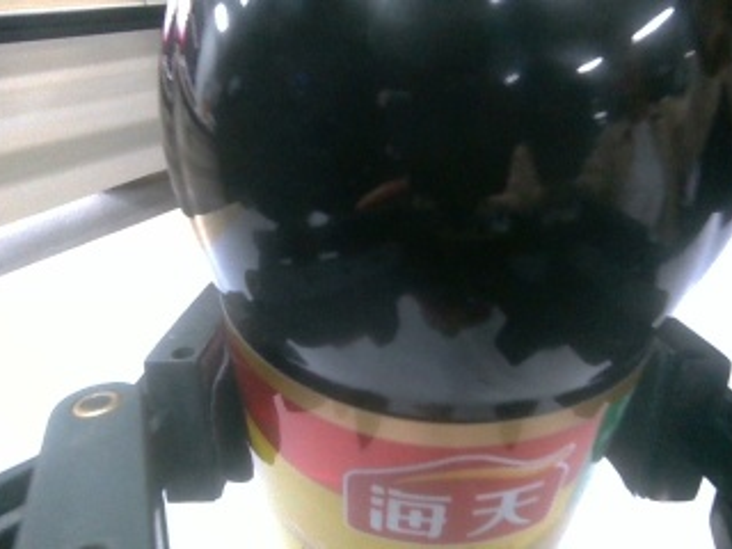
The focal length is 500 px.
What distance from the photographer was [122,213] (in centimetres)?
161.7

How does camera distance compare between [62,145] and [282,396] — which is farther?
[62,145]

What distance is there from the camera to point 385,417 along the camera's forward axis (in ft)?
0.198

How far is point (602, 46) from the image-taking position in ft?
0.133

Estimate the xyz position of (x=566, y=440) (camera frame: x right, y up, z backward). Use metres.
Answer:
(0.026, -0.021, -0.064)

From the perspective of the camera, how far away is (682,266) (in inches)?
2.02

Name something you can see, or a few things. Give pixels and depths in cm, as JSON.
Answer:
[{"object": "glossy bottle", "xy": [454, 172], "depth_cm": 4.3}]

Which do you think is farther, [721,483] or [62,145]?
[62,145]

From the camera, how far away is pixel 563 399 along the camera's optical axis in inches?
2.34

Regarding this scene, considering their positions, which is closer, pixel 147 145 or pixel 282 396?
pixel 282 396

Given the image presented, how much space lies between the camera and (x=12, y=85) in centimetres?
110.5

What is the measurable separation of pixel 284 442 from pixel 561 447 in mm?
38

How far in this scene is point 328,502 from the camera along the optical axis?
7.2cm

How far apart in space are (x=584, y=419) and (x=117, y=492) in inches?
2.19

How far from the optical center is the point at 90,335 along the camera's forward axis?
10.09 inches

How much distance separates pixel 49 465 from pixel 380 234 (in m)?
0.047

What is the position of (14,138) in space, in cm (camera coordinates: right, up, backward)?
(-82.1, 31.8, -115.2)

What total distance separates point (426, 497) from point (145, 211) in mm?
1750
